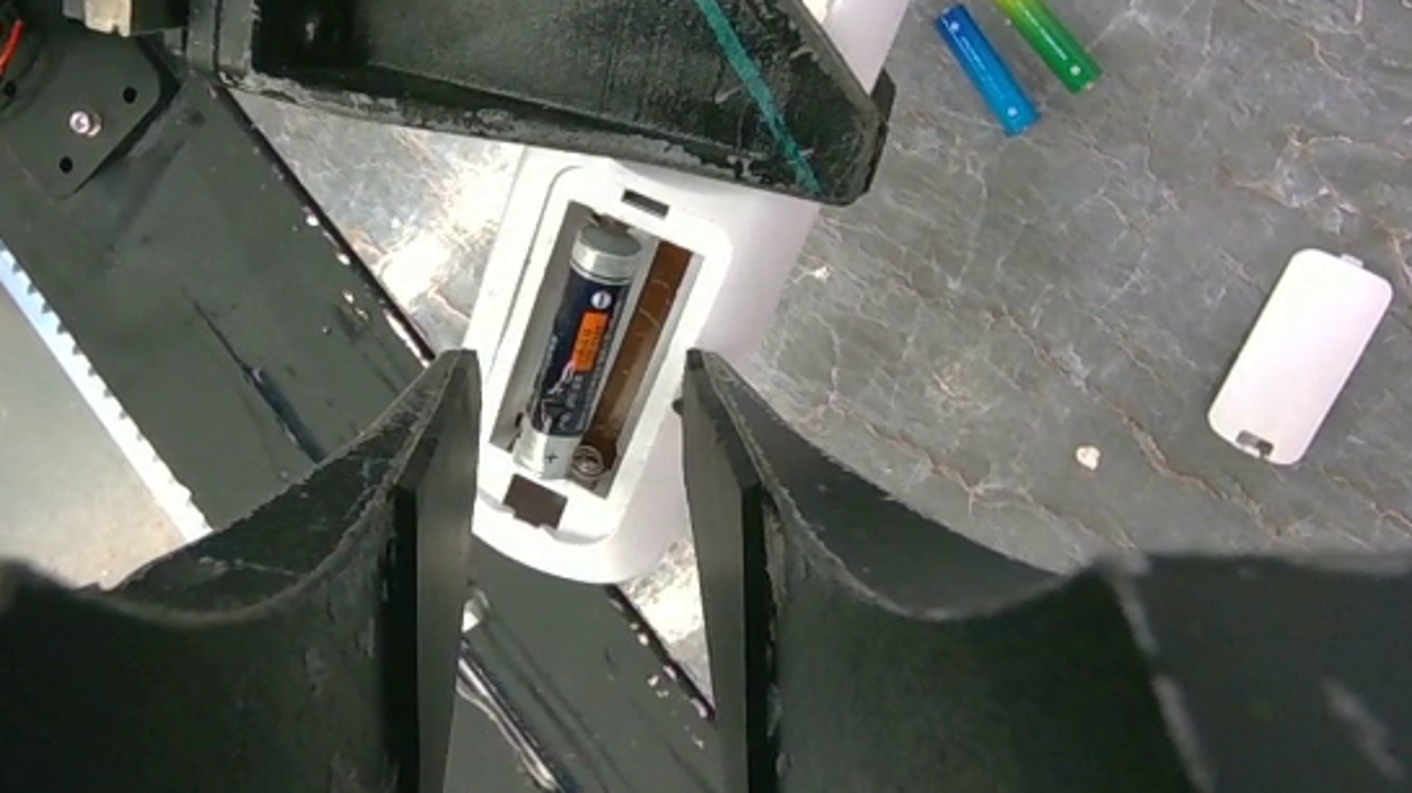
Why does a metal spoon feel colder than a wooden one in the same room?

Metal conducts heat away from your hand faster than wood does, so it feels colder even at the same temperature.

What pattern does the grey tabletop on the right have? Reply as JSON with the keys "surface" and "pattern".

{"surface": "grey tabletop", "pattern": "marble-like veins"}

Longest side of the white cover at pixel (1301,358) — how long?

I'd say 63 mm.

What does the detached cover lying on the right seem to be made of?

White plastic

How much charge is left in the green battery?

I can't tell how much charge it has left just by looking at it.

